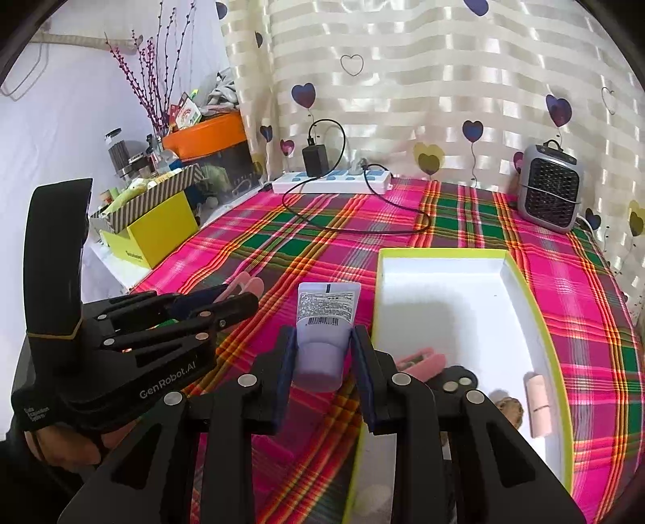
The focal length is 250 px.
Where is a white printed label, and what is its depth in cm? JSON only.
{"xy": [312, 304], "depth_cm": 13.1}
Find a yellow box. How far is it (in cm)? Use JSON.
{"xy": [153, 235], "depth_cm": 38.2}
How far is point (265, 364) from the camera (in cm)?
8.8
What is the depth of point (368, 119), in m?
0.44
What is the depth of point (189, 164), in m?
0.51
